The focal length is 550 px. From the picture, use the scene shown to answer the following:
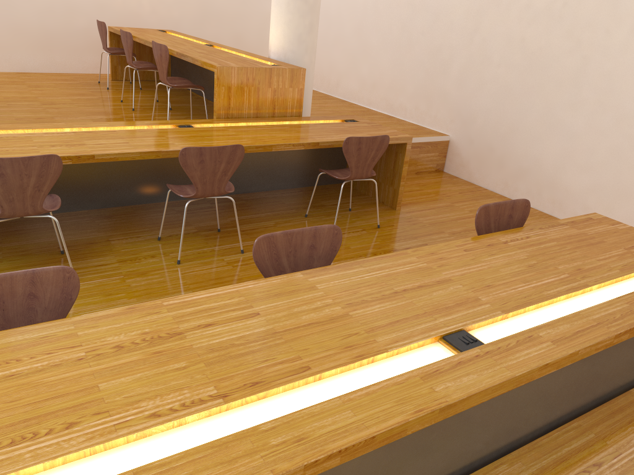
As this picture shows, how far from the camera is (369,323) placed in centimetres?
167

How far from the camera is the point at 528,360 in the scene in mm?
1564

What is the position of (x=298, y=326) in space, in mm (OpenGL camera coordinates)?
(-54, -262, -1611)

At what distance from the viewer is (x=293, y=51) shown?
15.6ft

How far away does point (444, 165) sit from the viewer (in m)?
5.66

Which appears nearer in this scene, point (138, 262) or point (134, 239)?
point (138, 262)

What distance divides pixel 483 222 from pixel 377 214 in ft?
4.82

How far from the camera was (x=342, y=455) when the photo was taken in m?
1.20

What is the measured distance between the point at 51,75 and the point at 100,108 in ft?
6.25

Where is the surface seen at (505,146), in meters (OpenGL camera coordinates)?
(1.72, 0.83, -5.00)

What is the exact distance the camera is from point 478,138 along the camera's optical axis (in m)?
5.25

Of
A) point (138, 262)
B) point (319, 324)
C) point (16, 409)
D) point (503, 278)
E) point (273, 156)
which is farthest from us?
point (273, 156)

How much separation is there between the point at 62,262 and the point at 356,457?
2425 millimetres

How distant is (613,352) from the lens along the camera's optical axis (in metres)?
1.83

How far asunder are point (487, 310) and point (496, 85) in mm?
3732

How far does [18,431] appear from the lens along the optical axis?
3.75 ft

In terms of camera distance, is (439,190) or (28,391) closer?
(28,391)

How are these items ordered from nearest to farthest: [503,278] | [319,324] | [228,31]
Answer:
[319,324]
[503,278]
[228,31]

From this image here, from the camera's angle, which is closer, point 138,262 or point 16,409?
point 16,409

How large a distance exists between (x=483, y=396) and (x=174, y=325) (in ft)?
2.84

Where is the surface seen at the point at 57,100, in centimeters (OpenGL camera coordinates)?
(-248, 131, -525)

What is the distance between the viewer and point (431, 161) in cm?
553

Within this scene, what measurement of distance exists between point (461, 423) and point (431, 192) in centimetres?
370
